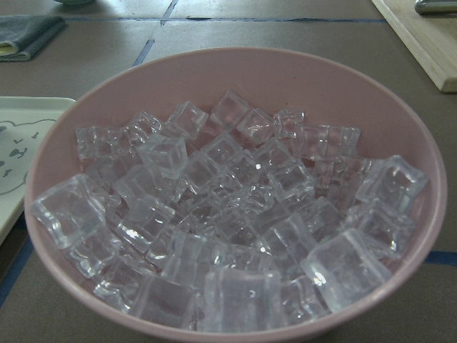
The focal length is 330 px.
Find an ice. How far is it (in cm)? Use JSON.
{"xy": [346, 273], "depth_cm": 13.1}
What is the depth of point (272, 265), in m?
0.16
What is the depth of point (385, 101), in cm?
19.5
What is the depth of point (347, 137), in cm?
21.4
